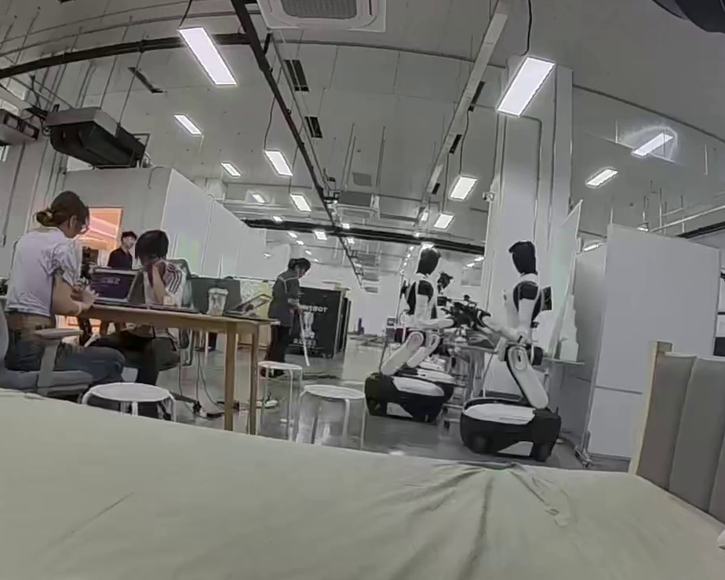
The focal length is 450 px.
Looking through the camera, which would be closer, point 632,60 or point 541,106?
point 632,60

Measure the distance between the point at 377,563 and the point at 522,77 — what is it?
4.502 m

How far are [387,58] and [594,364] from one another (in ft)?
17.328

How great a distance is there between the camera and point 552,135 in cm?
583.9

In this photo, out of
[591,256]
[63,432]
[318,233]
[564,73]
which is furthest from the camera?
[318,233]

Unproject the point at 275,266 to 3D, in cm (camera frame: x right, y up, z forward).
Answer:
(-149.6, 42.7, 767.5)

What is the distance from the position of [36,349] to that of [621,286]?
3.474 m

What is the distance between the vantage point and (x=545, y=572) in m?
0.489

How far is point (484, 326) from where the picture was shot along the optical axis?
2.894 m

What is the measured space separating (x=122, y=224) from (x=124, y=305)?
5.158 m

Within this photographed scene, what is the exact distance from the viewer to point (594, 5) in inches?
161.08

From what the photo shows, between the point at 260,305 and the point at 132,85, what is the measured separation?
242.59 inches

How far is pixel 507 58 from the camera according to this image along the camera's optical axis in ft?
18.629

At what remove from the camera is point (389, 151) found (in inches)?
297.81

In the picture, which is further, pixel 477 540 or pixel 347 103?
pixel 347 103

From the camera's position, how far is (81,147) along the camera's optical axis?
5955 millimetres

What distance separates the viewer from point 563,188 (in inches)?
228.09

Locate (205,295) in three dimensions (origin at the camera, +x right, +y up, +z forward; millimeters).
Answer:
(-867, -12, 2396)

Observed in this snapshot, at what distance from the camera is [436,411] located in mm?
3722

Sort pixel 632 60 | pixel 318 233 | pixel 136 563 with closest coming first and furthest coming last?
pixel 136 563, pixel 632 60, pixel 318 233

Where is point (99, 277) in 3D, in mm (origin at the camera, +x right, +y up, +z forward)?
(-1432, 116, 2189)

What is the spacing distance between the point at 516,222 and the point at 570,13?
2.889 metres

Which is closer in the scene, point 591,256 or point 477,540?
point 477,540
